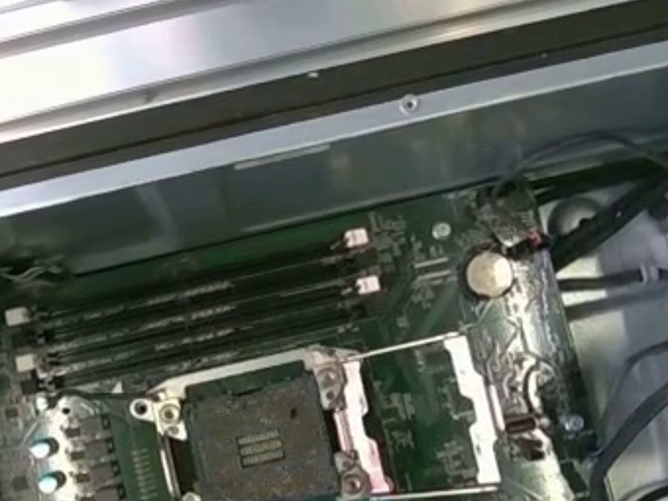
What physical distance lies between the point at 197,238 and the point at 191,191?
0.249 ft

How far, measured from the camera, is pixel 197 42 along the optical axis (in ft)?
1.25

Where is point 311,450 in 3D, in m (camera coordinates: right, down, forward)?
(-0.010, 0.085, 0.327)

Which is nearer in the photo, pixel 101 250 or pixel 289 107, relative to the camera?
pixel 289 107

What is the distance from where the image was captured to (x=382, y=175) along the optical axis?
0.30m

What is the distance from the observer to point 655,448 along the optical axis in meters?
0.36

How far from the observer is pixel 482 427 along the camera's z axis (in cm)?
34.1

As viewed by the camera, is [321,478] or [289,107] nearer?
[289,107]

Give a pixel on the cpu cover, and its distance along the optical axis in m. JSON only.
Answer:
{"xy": [441, 413], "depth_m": 0.340}

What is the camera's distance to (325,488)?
1.067 feet

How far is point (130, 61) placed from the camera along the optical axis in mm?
376

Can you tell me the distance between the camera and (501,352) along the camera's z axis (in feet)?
1.14

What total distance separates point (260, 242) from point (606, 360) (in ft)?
0.54

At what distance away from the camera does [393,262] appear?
349mm

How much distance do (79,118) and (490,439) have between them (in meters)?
0.24

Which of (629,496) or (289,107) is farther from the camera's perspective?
(629,496)

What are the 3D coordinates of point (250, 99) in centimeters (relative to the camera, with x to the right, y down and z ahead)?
(-2.1, -3.8, 20.0)

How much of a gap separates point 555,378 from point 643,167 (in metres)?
0.11
